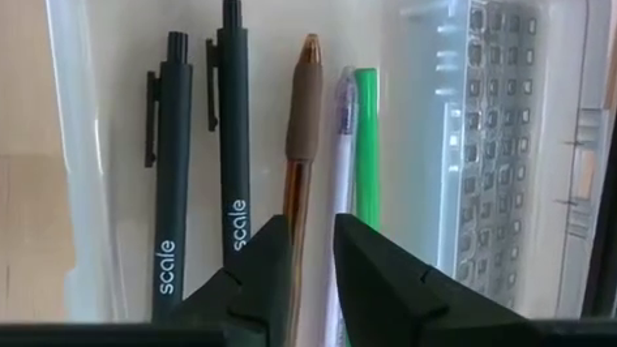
Give me the depth of the brown pen near (303, 155).
A) 16.0 centimetres B) 4.0 centimetres C) 31.9 centimetres D) 8.1 centimetres
A

How far is the spot at pixel (545, 200) beyond the spot at pixel (120, 269) as seen from the camera?
A) 56.4 centimetres B) 21.3 centimetres C) 34.7 centimetres D) 13.1 centimetres
D

What's the z-distance of the spot at pixel (41, 298) from the camera?
A) 89.0 centimetres B) 12.5 centimetres C) 24.1 centimetres D) 46.3 centimetres
B

Compute the depth of the spot at pixel (562, 251) in camera coordinates.
A) 27.0 centimetres B) 13.4 centimetres
A

Checking: how far is the spot at pixel (504, 38) from my camera right now?
A) 23.1 centimetres B) 15.5 centimetres C) 10.4 centimetres
A

